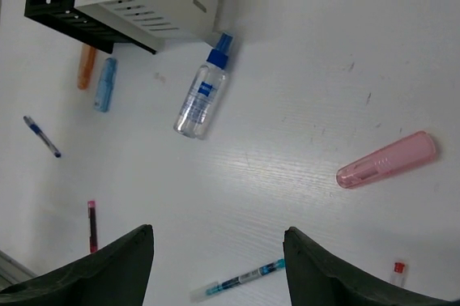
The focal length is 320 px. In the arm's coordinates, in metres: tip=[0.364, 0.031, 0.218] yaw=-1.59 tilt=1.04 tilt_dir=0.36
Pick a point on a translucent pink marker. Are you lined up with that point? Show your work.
Translucent pink marker: at (412, 151)
Spot straight below the gripper: (331, 221)
Error right in the image ≈ 0.074 m
Error up in the image ≈ 0.061 m
Image right, in the arm's axes = (cos(yaw), sin(yaw)) = (cos(-1.59), sin(-1.59)) = (-0.019, -1.000)
Image up, in the arm's axes = (-sin(yaw), cos(yaw)) = (1.000, -0.019)
Move = error right × image right + error up × image up = 0.074 × (-0.019, -1.000) + 0.061 × (1.000, -0.019) = (0.060, -0.075) m
Target = tip + move = (0.364, 0.031) + (0.060, -0.075) = (0.424, -0.044) m
Length of the move = √(0.060² + (-0.075)²) = 0.096 m
Lined up (within 0.02 m)? 0.096 ≥ 0.02, so no
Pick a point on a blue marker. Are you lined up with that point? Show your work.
Blue marker: at (212, 289)
Spot straight below the gripper: (331, 221)
Error right in the image ≈ -0.144 m
Error up in the image ≈ -0.087 m
Image right, in the arm's axes = (cos(yaw), sin(yaw)) = (cos(-1.59), sin(-1.59)) = (-0.019, -1.000)
Image up, in the arm's axes = (-sin(yaw), cos(yaw)) = (1.000, -0.019)
Move = error right × image right + error up × image up = -0.144 × (-0.019, -1.000) + (-0.087) × (1.000, -0.019) = (-0.084, 0.146) m
Target = tip + move = (0.364, 0.031) + (-0.084, 0.146) = (0.280, 0.177) m
Length of the move = √((-0.084)² + 0.146²) = 0.168 m
Lined up (within 0.02 m)? 0.168 ≥ 0.02, so no
